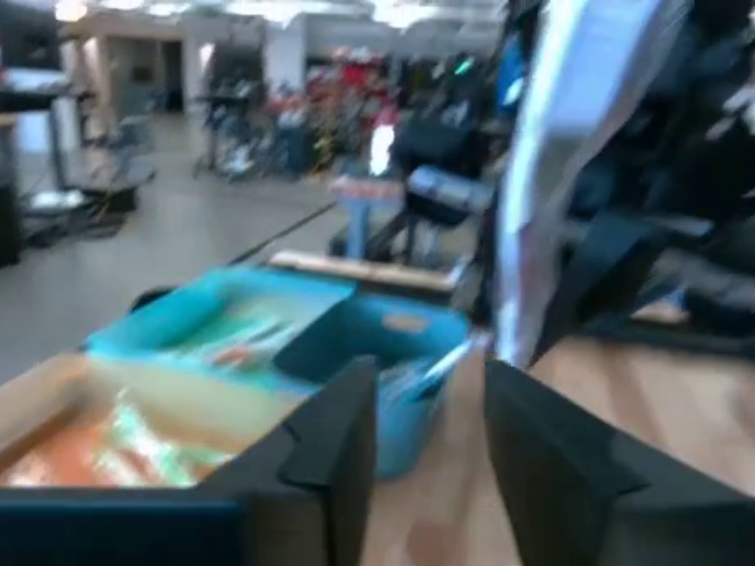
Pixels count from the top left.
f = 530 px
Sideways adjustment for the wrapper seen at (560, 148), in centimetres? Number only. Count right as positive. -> +2.9
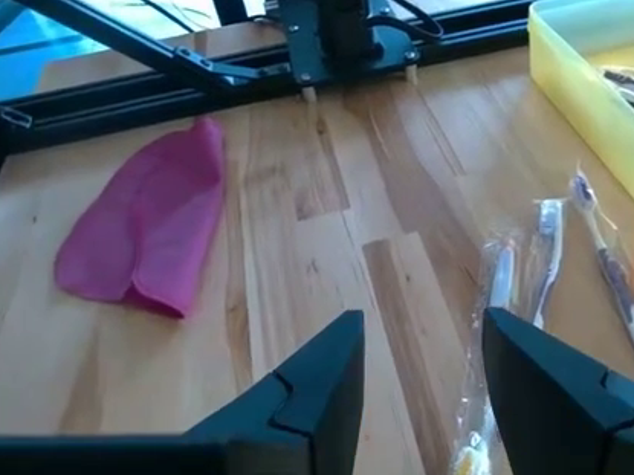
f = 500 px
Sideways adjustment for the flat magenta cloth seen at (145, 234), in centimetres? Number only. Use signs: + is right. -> -19.9
